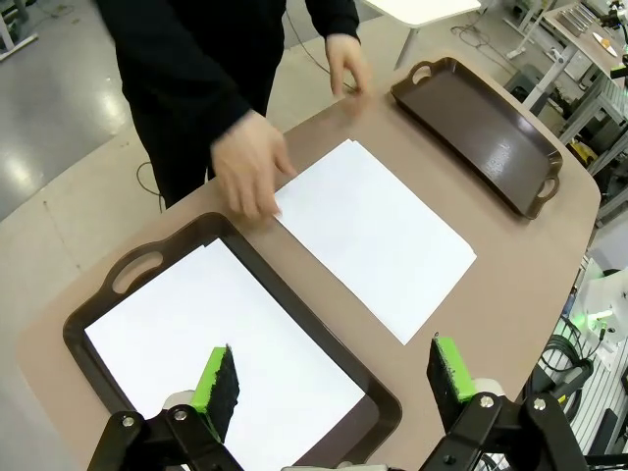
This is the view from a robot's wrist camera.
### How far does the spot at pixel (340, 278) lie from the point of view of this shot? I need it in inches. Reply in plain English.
About 20.1 inches from the camera.

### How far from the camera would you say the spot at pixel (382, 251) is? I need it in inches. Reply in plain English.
About 21.3 inches.

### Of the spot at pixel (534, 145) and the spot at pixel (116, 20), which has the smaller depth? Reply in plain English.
The spot at pixel (116, 20) is closest.

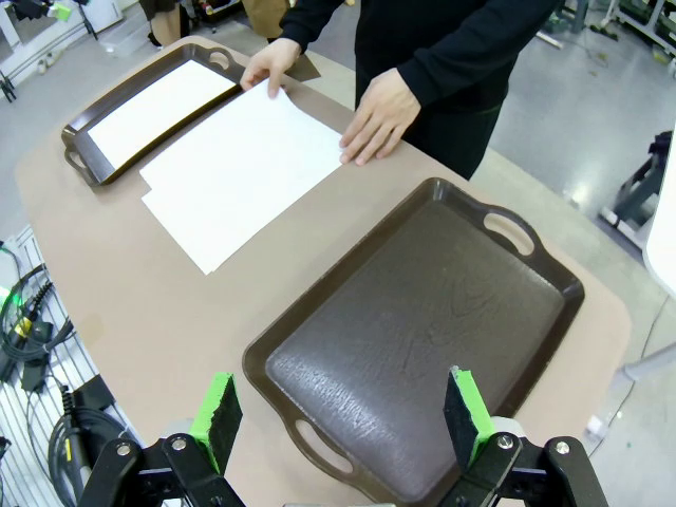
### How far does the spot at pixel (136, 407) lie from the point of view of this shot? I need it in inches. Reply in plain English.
About 15.6 inches from the camera.

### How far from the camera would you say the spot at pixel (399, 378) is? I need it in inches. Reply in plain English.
About 16.3 inches.

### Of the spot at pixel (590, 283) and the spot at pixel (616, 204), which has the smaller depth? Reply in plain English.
The spot at pixel (590, 283) is closest.

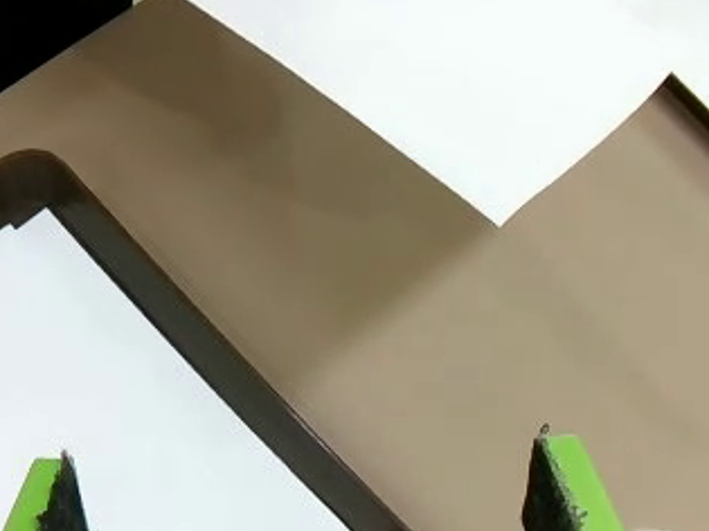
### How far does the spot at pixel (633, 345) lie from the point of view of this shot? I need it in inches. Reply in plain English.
About 22.2 inches from the camera.

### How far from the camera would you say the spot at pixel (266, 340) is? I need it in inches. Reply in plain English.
About 19.3 inches.

